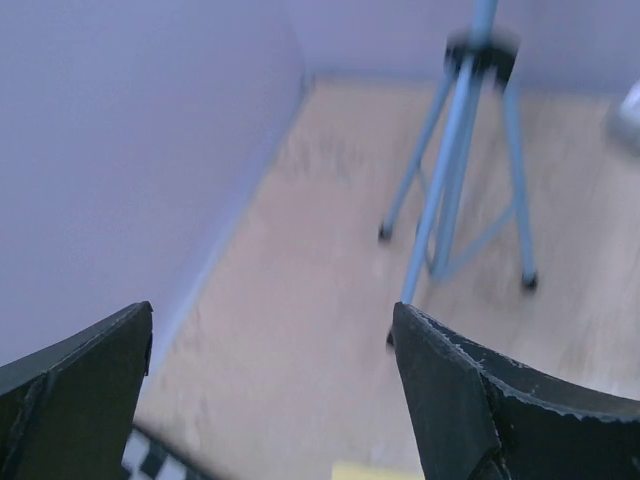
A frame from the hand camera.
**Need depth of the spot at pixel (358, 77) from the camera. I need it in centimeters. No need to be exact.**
around 86cm

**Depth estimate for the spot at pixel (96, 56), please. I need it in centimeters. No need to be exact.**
around 51cm

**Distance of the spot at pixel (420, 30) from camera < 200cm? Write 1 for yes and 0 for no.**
1

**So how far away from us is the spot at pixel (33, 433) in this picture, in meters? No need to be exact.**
around 0.08m

